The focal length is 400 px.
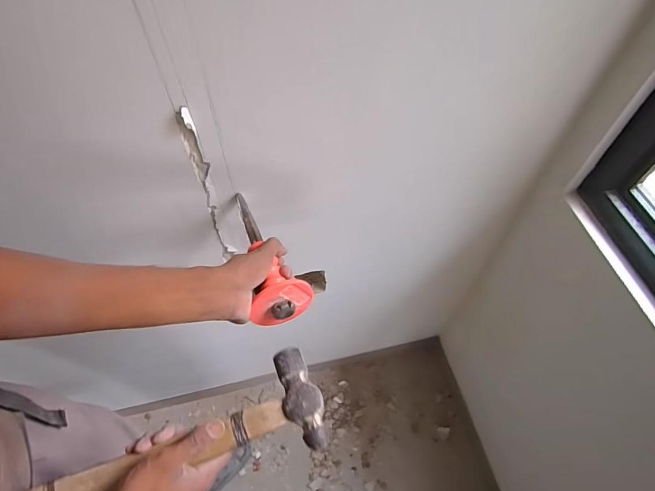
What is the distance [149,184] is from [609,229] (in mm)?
686

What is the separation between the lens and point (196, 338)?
1.095 metres

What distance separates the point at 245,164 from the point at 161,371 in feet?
2.581

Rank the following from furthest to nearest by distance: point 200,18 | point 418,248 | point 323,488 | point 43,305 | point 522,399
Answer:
point 323,488
point 522,399
point 418,248
point 200,18
point 43,305

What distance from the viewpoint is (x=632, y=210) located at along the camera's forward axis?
59.4cm

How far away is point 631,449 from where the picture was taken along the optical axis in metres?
0.839

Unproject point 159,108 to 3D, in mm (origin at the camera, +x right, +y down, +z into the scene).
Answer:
(-185, -151, 438)

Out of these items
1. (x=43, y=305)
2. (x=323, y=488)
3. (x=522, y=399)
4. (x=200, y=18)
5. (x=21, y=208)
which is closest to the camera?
(x=43, y=305)

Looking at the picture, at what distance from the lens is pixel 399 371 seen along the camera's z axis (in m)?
1.371

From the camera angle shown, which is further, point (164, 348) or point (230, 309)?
point (164, 348)

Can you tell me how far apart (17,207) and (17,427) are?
0.265m

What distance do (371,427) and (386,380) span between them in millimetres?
159

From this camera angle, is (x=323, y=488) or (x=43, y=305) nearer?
(x=43, y=305)

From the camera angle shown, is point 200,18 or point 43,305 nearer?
point 43,305

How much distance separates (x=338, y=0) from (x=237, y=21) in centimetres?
10.6

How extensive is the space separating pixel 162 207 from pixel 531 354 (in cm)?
95.6

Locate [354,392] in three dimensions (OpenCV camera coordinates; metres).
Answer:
(0.091, 0.498, 1.346)

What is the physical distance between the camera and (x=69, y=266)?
366 mm

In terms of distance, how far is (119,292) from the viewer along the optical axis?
14.63 inches

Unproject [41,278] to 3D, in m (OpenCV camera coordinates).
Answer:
(-0.252, 0.029, 0.350)

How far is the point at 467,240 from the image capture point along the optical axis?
2.785ft

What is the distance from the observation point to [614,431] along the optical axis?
87.3 cm

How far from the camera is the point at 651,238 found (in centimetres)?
57.1
